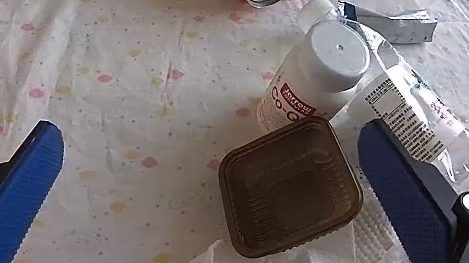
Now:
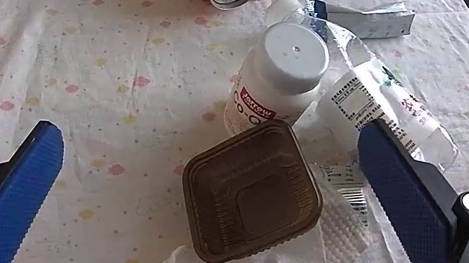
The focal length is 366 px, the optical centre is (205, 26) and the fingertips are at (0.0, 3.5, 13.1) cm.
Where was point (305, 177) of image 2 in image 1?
[342, 174]
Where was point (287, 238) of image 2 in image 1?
[322, 233]
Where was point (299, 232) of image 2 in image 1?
[334, 228]
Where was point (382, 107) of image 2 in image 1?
[413, 108]
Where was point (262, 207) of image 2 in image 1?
[297, 202]
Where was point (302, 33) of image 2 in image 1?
[344, 32]
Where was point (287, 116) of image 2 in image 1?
[326, 113]
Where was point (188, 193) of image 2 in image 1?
[224, 187]
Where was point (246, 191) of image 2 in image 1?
[281, 186]
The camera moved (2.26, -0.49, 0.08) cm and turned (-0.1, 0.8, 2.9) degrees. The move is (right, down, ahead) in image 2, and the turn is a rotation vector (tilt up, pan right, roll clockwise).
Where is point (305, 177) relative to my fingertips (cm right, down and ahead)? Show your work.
In image 1: (342, 174)
Lens distortion: too large to triangulate
Estimated depth ≈ 16.1 cm
Right of the camera ≈ 4.8 cm
Down from the camera ≈ 7.3 cm
From the fingertips = (right, down, depth) - fingertips = (4.8, 7.3, 16.1) - (0.0, 3.5, 13.1) = (4.8, 3.8, 3.0) cm
Between the fingers? no
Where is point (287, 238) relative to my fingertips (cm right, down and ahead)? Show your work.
In image 1: (322, 233)
Lens distortion: too large to triangulate
Estimated depth ≈ 15.1 cm
Right of the camera ≈ 3.9 cm
Down from the camera ≈ 10.2 cm
From the fingertips = (right, down, depth) - fingertips = (3.9, 10.2, 15.1) - (0.0, 3.5, 13.1) = (3.9, 6.7, 2.0) cm
Between the fingers? no
